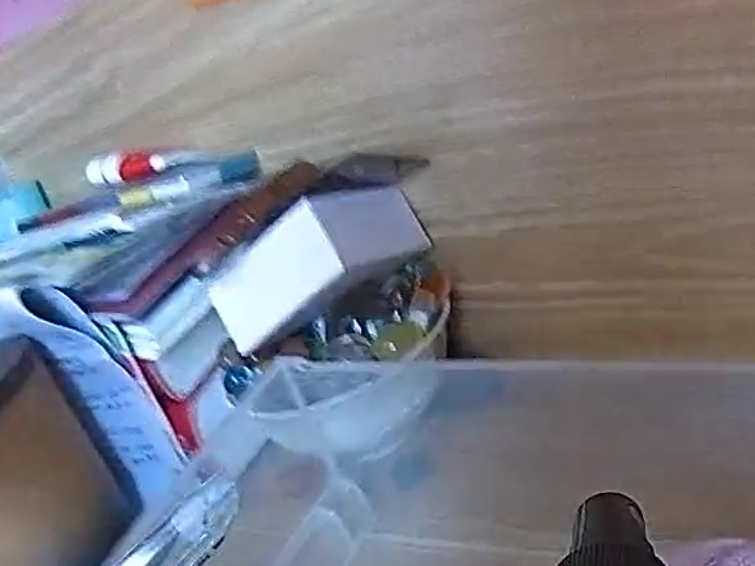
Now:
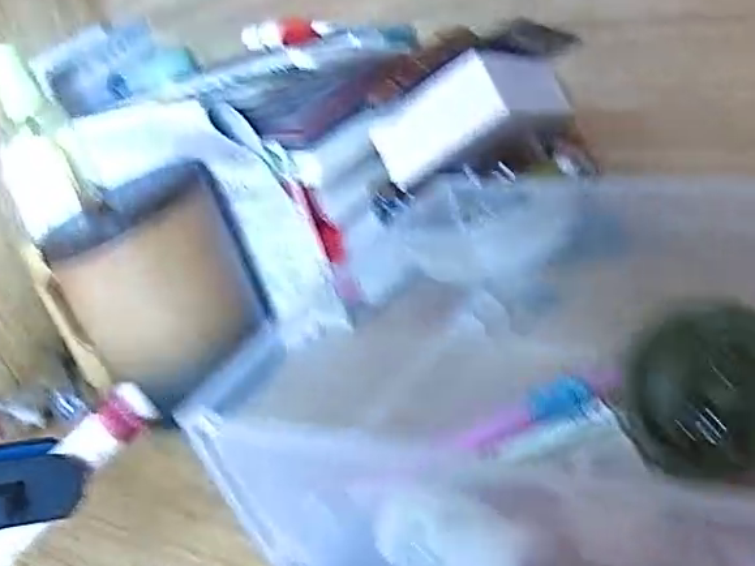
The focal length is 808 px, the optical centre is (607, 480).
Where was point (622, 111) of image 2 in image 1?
[484, 238]
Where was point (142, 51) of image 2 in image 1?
out of view
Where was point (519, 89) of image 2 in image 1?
[365, 231]
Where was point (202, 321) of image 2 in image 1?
[61, 518]
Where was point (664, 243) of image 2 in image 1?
[526, 428]
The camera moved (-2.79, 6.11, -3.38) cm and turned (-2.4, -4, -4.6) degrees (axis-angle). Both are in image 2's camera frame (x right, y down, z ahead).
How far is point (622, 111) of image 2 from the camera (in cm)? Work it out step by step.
Match in image 1: (484, 238)
Lens distortion: too large to triangulate
Depth by eye ~ 38.2 cm
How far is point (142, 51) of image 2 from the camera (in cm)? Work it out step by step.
Match in image 1: out of view, so can't triangulate
Depth by eye ~ 42.8 cm
